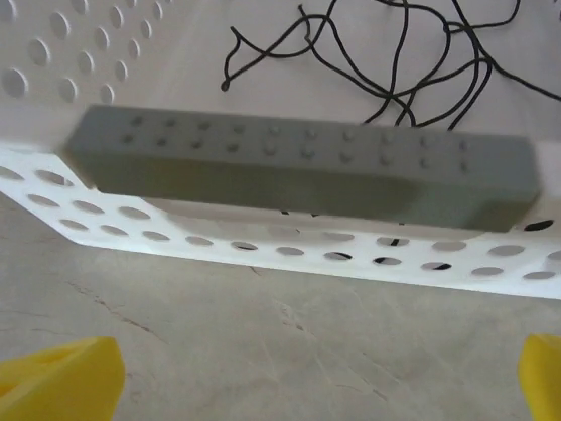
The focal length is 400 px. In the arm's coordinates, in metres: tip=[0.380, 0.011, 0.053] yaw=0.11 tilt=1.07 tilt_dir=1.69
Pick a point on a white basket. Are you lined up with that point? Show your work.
White basket: pixel (119, 35)
Where the gripper would land if lowered vertically: (320, 388)
Gap right in the picture ≈ -0.085 m
Gap up in the picture ≈ 0.133 m
Picture right, in the arm's axes = (cos(yaw), sin(yaw)) = (cos(0.11), sin(0.11)) = (0.994, 0.110)
Picture up, in the arm's axes = (-sin(yaw), cos(yaw)) = (-0.110, 0.994)
Move = gap right × picture right + gap up × picture up = -0.085 × (0.994, 0.110) + 0.133 × (-0.110, 0.994) = (-0.099, 0.123) m
New position = tip + move = (0.380, 0.011) + (-0.099, 0.123) = (0.281, 0.134) m
Distance to move = √((-0.099)² + 0.123²) = 0.158 m
Lined up (within 0.02 m)? 0.158 ≥ 0.02, so no
